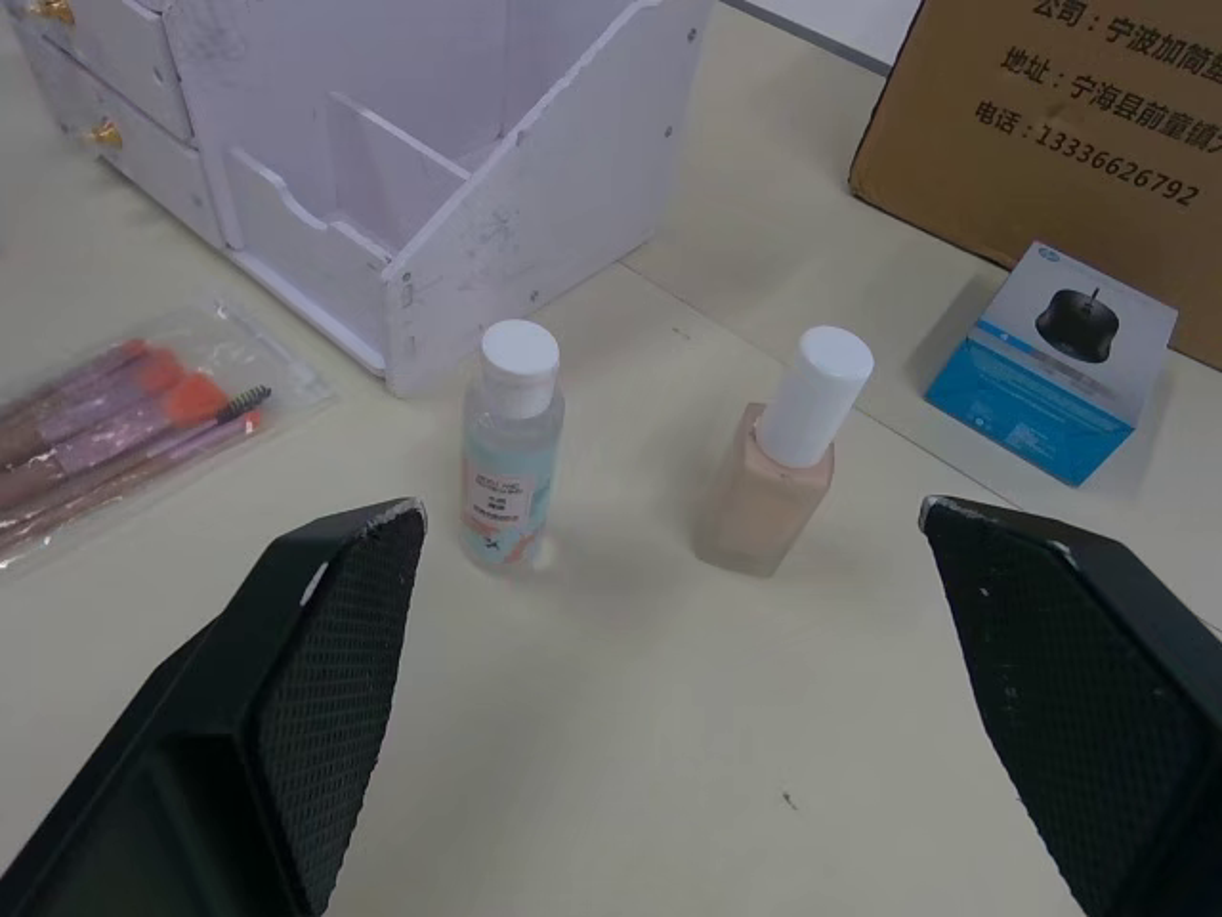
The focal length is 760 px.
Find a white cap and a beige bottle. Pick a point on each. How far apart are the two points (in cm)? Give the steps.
White cap: pixel (829, 373), depth: about 22.7 cm
Beige bottle: pixel (774, 482), depth: about 25.6 cm
Offset in the image plane: about 3.5 cm
Depth offset = 25.6 - 22.7 = 2.9 cm
Total distance = sqrt(offset in the image plane^2 + depth offset^2) = sqrt(3.5^2 + 2.9^2) = 4.5 cm
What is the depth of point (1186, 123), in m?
0.38
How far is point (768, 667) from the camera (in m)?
0.27
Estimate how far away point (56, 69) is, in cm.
34.8
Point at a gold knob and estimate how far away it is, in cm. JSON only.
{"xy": [104, 134], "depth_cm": 34.8}
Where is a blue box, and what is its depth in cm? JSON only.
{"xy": [1054, 373], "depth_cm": 33.7}
